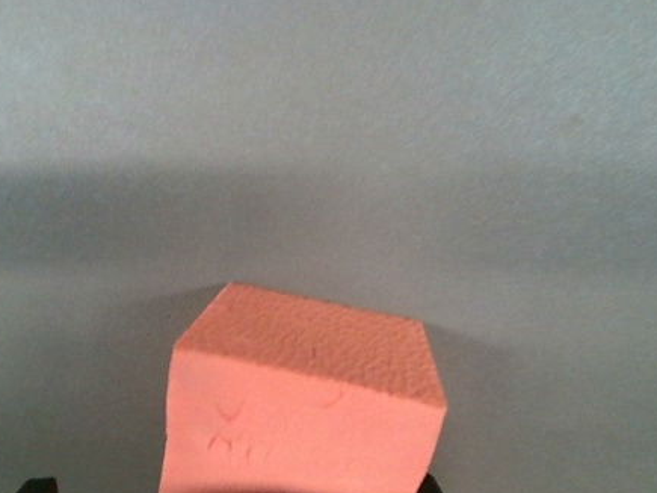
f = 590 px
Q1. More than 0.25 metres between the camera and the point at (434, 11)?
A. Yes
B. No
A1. B

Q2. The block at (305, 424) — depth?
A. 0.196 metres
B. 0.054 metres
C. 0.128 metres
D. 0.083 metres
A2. C

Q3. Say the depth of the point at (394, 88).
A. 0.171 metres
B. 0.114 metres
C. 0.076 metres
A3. A

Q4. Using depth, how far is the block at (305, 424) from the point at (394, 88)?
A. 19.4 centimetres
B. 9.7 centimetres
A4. B

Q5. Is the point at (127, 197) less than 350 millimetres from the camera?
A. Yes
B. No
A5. A

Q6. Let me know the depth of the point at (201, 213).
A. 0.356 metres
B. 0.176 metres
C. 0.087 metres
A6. B

